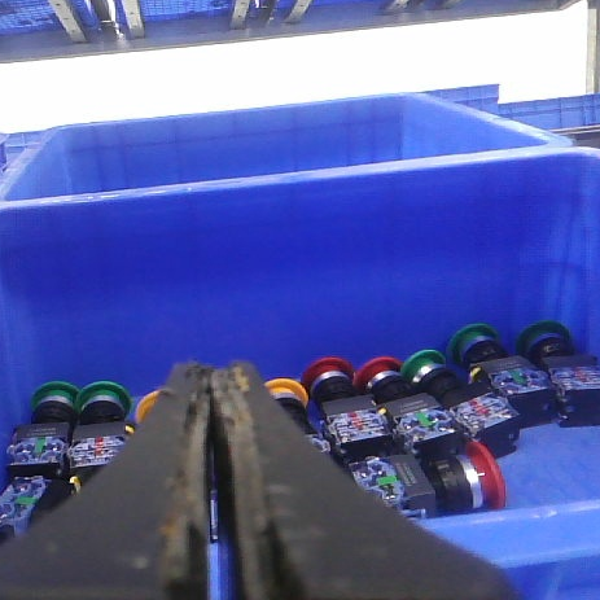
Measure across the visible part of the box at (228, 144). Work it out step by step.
Physical size ≈ 44.8 cm
Endpoints: (15, 166), (497, 118)
Size in pixels = sqrt((497 - 15)^2 + (166 - 118)^2) = 484 px
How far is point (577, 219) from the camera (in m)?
0.44
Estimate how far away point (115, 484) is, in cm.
7.3
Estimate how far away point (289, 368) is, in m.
0.48
